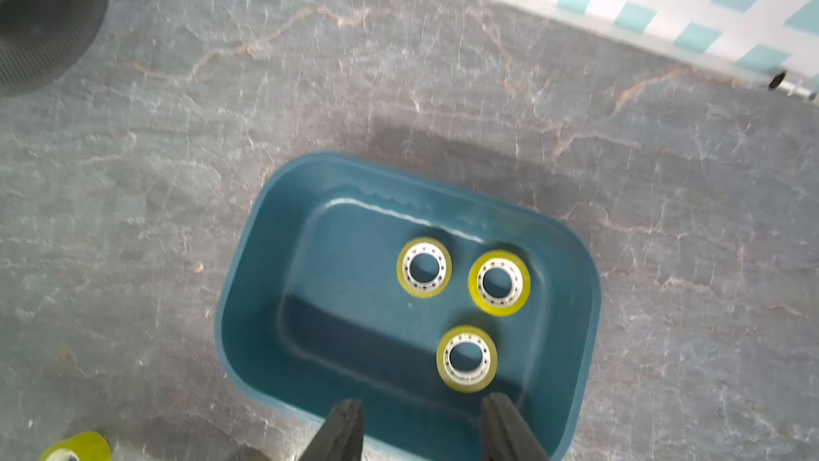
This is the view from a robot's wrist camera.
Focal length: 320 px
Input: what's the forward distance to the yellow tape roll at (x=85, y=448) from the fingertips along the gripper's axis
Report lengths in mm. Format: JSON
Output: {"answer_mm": 99}
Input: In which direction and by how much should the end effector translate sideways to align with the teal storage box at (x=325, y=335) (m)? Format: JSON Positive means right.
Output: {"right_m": -0.083}
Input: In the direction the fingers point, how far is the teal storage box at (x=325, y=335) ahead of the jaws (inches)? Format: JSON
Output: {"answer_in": 5.8}
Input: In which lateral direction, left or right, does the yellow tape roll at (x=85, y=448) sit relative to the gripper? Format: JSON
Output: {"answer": "left"}
